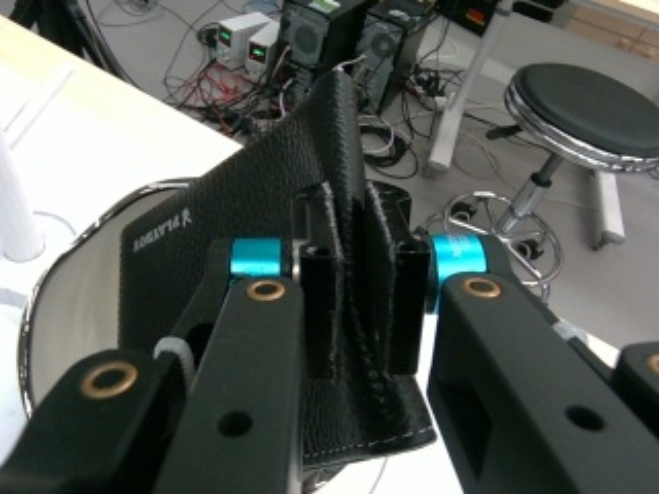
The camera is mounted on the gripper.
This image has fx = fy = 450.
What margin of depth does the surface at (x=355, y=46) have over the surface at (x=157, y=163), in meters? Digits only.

1.20

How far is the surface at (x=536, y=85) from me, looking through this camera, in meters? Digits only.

0.87

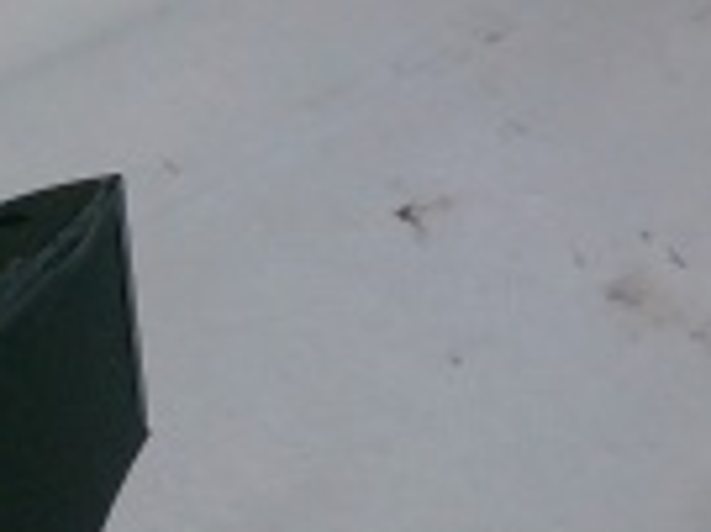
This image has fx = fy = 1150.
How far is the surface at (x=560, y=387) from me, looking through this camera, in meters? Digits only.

0.22

